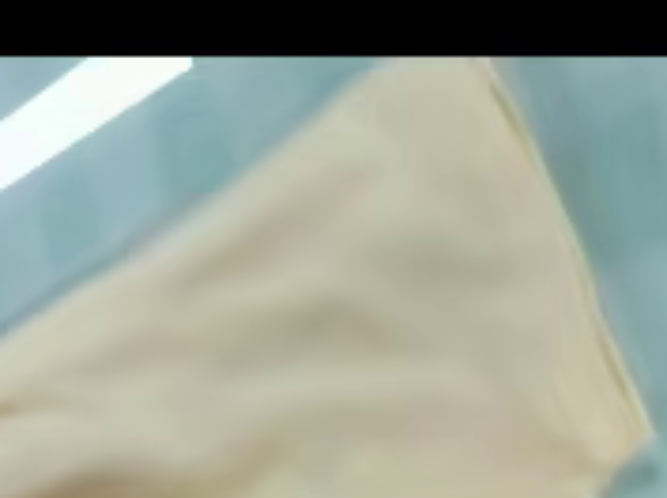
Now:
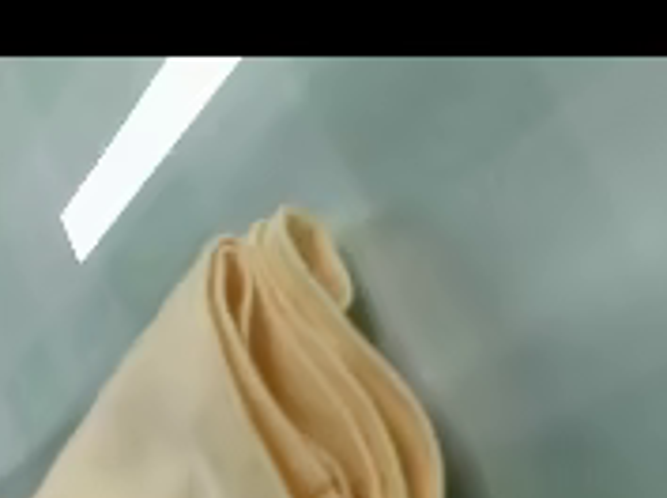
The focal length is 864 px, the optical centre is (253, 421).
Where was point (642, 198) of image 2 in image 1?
out of view
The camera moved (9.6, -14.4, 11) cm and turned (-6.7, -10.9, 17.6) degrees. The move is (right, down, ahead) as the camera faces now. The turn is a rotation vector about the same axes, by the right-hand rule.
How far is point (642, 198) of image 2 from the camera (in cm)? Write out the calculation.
Same point in image 1: out of view, so can't triangulate
Depth by eye: about 11.6 cm
